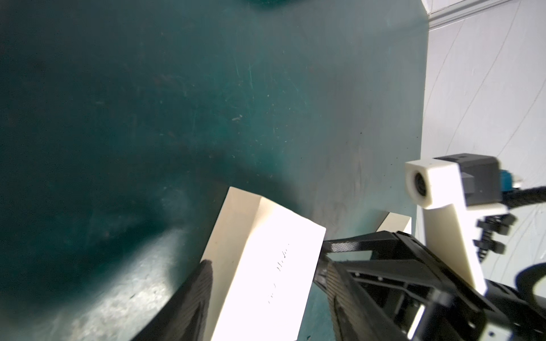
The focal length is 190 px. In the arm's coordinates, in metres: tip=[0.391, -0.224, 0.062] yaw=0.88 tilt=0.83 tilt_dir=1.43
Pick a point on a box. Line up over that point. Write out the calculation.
Box: at (265, 250)
Going straight down, the gripper lands at: (253, 261)
Error right in the image ≈ 0.008 m
Error up in the image ≈ 0.003 m
Image right, in the arm's axes = (cos(yaw), sin(yaw)) = (cos(0.88), sin(0.88)) = (0.637, 0.771)
Image up, in the arm's axes = (-sin(yaw), cos(yaw)) = (-0.771, 0.637)
Move = error right * image right + error up * image up = 0.008 * (0.637, 0.771) + 0.003 * (-0.771, 0.637) = (0.003, 0.008) m
New position = tip + move = (0.391, -0.224) + (0.003, 0.008) = (0.394, -0.216) m
Length of the move = sqrt(0.003^2 + 0.008^2) = 0.009 m
Lined up before moving (within 0.02 m)? 0.009 < 0.02, so yes
